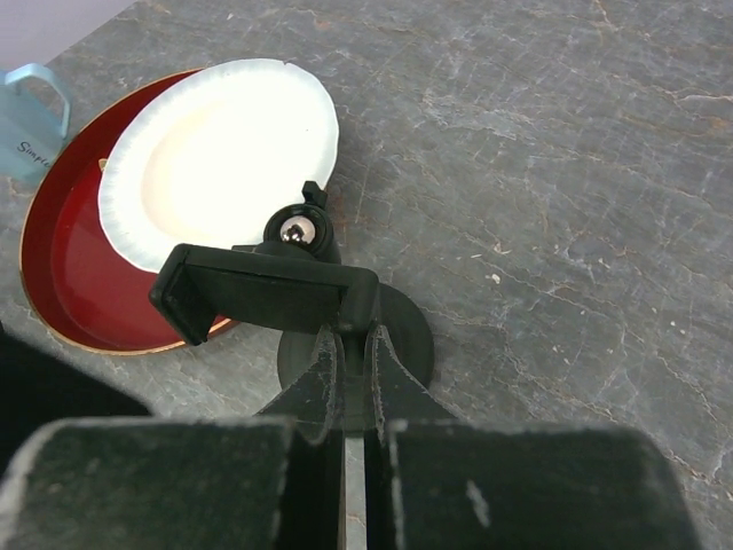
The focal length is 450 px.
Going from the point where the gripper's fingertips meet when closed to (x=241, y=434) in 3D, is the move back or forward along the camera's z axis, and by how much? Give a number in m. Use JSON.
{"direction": "back", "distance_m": 0.115}

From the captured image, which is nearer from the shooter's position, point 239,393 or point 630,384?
point 630,384

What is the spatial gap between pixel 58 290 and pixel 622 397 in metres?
0.468

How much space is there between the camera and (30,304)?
375 millimetres

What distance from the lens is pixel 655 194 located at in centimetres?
33.2

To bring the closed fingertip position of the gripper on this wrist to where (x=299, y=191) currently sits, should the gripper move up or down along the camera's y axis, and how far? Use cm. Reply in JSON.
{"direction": "up", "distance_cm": 8.2}

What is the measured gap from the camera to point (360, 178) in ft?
1.295

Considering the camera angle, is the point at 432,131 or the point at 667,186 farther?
the point at 432,131

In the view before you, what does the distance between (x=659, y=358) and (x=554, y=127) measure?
200mm

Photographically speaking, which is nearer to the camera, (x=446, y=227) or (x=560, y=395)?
(x=560, y=395)

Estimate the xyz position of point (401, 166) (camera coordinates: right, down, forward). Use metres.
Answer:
(0.032, -0.095, 0.391)

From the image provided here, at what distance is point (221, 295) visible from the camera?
6.23 inches

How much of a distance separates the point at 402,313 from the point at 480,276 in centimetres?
6.6

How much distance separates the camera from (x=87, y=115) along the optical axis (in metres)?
0.513

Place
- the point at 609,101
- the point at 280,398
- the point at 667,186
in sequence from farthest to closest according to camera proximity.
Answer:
1. the point at 609,101
2. the point at 667,186
3. the point at 280,398

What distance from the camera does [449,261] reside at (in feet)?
1.131

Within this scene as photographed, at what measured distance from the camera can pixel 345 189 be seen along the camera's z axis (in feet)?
1.288

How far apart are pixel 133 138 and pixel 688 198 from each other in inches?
17.69

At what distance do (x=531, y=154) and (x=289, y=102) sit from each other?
20.6cm

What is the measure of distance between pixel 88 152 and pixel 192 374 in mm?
281

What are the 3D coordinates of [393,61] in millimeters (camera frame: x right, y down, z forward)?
(29, -214, 445)

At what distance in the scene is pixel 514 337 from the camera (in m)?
0.311

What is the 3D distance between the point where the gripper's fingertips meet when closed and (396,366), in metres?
0.042

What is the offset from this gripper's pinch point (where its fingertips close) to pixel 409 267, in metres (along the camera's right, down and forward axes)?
(0.037, -0.027, 0.201)

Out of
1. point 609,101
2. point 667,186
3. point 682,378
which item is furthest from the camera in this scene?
point 609,101

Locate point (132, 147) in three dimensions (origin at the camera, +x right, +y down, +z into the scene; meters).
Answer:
(-0.201, -0.112, 0.385)

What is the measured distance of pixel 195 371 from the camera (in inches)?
13.83
